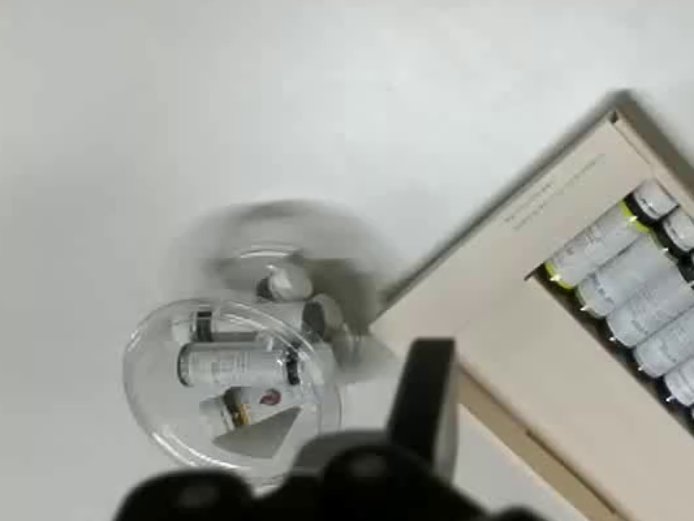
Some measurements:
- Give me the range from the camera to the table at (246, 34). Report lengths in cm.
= 50.9
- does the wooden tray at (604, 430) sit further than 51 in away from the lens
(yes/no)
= No.
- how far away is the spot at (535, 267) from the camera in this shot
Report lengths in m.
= 0.489
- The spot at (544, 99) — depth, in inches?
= 18.8
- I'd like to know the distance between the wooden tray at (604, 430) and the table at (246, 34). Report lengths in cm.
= 29.9
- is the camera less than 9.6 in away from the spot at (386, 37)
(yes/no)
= No.
